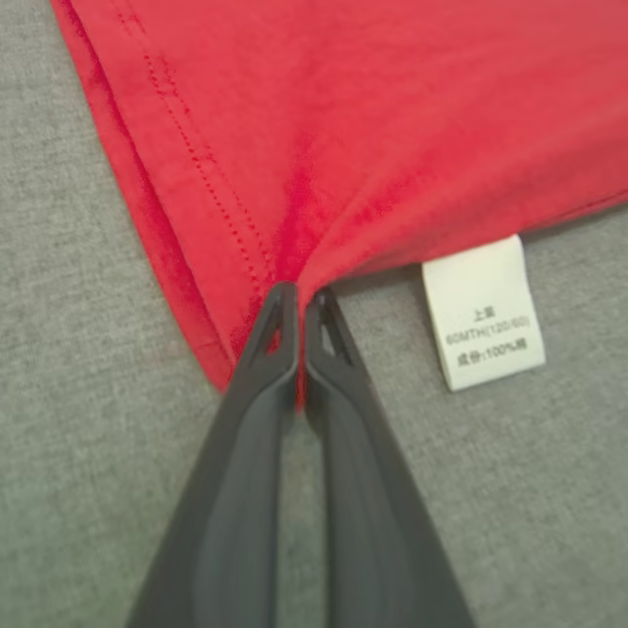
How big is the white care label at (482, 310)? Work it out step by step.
True span: about 3.1 cm
Edge pixels: (469, 250), (497, 378)
Apparent span = sqrt((497 - 469)^2 + (378 - 250)^2) = 131 px
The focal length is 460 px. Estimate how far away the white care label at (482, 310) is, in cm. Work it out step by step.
Distance from the camera = focal length * true span / apparent span = 460 * 3.1 / 131 = 10.9 cm
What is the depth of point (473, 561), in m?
0.095
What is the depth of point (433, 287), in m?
0.108
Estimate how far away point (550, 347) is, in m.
0.116
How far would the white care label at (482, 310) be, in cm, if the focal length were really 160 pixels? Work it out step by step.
Distance from the camera = focal length * true span / apparent span = 160 * 3.1 / 131 = 3.8 cm
